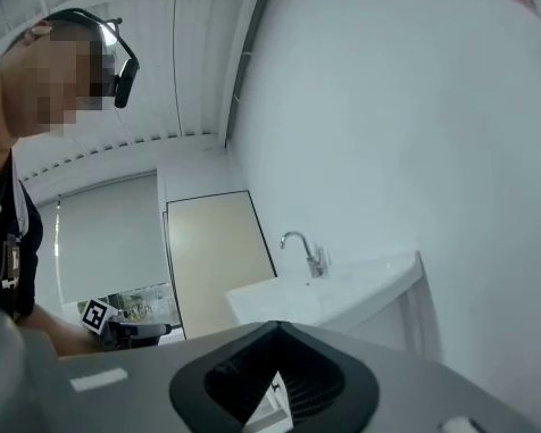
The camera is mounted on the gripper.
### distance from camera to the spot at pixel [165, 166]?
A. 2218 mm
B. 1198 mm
A. 2218 mm

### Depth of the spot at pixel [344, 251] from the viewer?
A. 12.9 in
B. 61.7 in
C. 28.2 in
C. 28.2 in

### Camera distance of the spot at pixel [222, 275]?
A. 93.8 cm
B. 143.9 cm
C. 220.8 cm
B. 143.9 cm

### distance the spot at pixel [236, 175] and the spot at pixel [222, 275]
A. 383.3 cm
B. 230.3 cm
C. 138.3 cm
C. 138.3 cm

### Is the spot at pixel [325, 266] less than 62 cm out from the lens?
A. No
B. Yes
A. No

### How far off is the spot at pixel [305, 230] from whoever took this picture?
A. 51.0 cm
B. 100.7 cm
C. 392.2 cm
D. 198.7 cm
B. 100.7 cm

